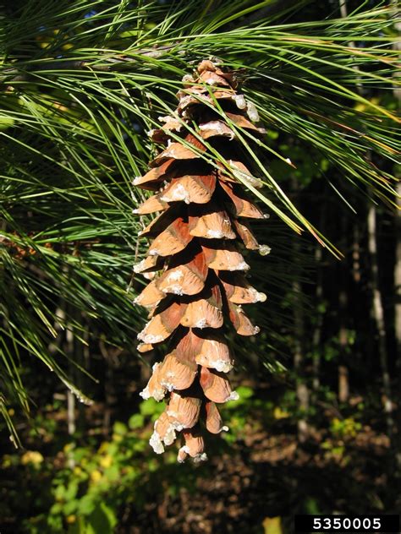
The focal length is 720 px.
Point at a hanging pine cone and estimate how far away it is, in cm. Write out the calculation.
Location: (198, 257)
Endpoints: (181, 460), (208, 61)
Span in the image = sqrt((208 - 181)^2 + (460 - 61)^2) = 400 px
Physical span: about 15.0 cm
Depth = focal length * physical span / span in the image = 720 * 15.0 / 400 = 27.0 cm
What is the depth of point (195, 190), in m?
0.27
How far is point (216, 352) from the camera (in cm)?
26.9
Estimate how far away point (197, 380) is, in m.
0.27
